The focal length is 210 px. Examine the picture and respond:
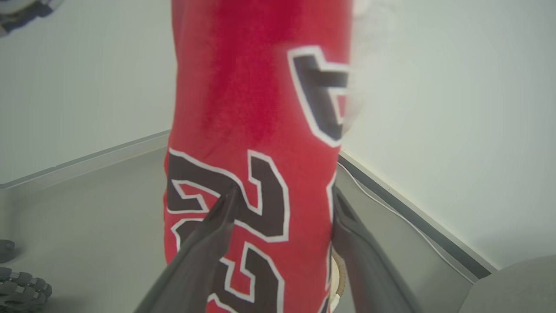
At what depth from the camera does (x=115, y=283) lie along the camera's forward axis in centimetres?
37.6

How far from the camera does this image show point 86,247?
1.387 feet

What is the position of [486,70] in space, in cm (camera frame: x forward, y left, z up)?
(36.2, -38.0, 18.0)

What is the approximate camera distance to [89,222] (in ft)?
1.52

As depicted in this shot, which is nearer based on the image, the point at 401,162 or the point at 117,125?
the point at 401,162

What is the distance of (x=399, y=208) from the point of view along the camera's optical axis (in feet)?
1.70

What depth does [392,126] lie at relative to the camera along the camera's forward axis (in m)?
0.50

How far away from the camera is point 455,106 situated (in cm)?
40.9

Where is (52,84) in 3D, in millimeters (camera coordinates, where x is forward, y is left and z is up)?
(443, 479, 187)

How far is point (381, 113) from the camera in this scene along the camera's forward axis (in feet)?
1.65

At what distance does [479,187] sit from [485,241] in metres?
0.11

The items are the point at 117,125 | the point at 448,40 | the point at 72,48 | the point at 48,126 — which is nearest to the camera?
the point at 448,40

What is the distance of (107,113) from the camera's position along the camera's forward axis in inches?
23.51

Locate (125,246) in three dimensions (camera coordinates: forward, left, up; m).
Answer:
(0.427, 0.302, -0.153)

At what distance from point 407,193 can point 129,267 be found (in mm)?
624

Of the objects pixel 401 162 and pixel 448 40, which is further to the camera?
pixel 401 162

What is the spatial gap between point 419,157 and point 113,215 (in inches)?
27.98

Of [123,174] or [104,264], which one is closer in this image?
[104,264]

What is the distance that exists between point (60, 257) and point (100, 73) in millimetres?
421

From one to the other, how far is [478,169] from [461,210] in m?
0.09

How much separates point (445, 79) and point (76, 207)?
85.0 centimetres

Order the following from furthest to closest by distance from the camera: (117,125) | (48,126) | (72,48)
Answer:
(117,125)
(48,126)
(72,48)

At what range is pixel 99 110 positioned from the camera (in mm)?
569
